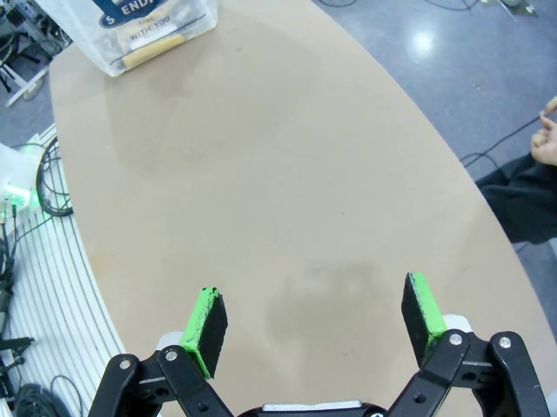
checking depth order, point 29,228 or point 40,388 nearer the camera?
Point 40,388
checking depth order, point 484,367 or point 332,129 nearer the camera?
Point 484,367
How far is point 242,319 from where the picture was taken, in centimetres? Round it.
Roughly 41 centimetres
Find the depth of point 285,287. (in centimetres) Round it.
Roughly 42 centimetres
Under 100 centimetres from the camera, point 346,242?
Yes
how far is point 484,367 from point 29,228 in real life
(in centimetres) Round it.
Roughly 85 centimetres
